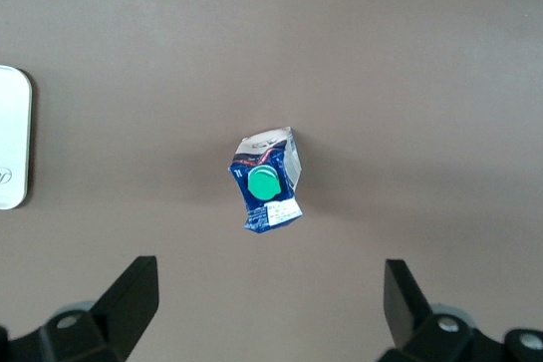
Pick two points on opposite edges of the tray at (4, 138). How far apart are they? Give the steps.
True size: about 22.1 cm
Edge pixels: (5, 66), (5, 209)
Size in pixels = 209 - 66 = 143 px
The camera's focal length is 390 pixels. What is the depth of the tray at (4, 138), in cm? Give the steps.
Depth = focal length * true size / size in pixels = 390 * 22.1 / 143 = 60.3 cm
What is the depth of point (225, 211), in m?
0.595
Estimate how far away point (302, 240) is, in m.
0.599
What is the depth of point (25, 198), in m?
0.597
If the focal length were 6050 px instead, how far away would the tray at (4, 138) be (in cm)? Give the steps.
Depth = focal length * true size / size in pixels = 6050 * 22.1 / 143 = 935.0 cm
